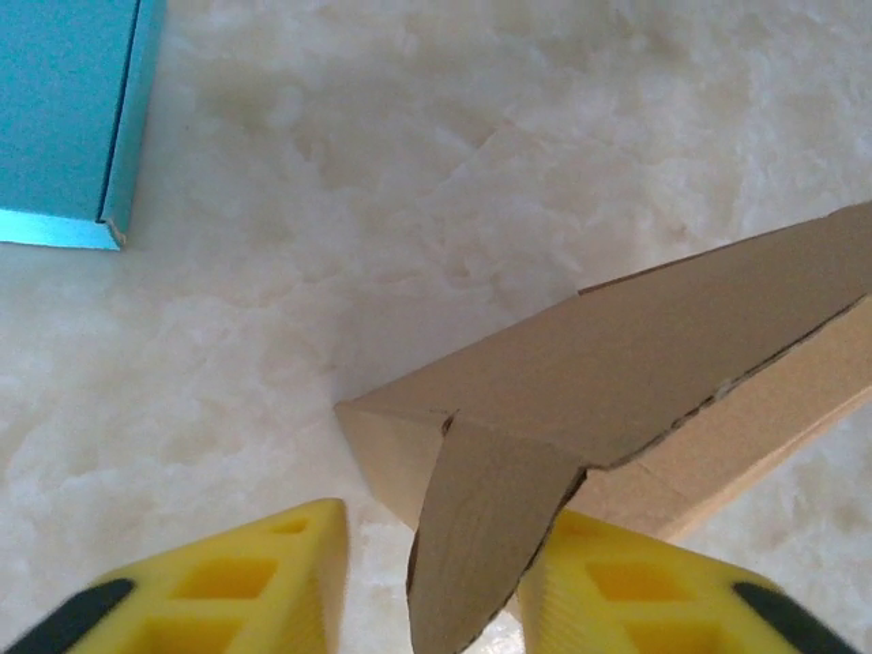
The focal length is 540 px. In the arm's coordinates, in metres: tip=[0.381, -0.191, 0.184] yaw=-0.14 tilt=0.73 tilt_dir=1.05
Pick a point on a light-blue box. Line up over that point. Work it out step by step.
Light-blue box: pixel (76, 57)
Where the gripper would land: (315, 476)
Error right in the picture ≈ -0.112 m
Error up in the picture ≈ 0.171 m
Picture right, in the arm's axes = (cos(yaw), sin(yaw)) = (cos(-0.14), sin(-0.14)) = (0.990, -0.140)
Picture up, in the arm's axes = (-sin(yaw), cos(yaw)) = (0.140, 0.990)
Move = error right × picture right + error up × picture up = -0.112 × (0.990, -0.140) + 0.171 × (0.140, 0.990) = (-0.087, 0.185) m
Target = tip + move = (0.381, -0.191) + (-0.087, 0.185) = (0.294, -0.006) m
Length of the move = √((-0.087)² + 0.185²) = 0.204 m
Lined up before moving (within 0.02 m)? 0.204 ≥ 0.02, so no
